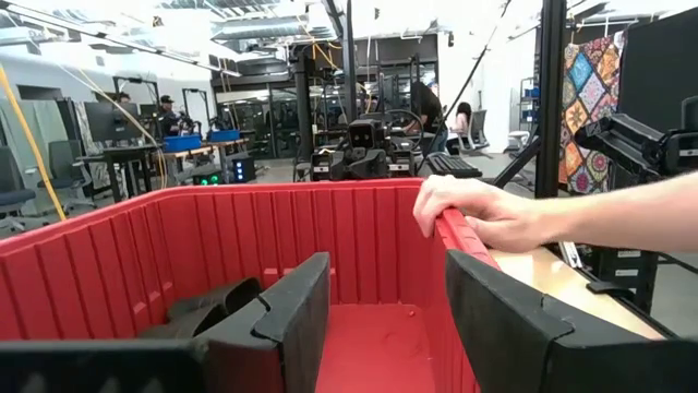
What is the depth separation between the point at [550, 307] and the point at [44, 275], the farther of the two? 292 millimetres.
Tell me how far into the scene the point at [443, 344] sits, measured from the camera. 354 millimetres.
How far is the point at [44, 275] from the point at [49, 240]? 36 millimetres.
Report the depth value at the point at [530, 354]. 63 millimetres.
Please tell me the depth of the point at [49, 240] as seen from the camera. 365 millimetres.
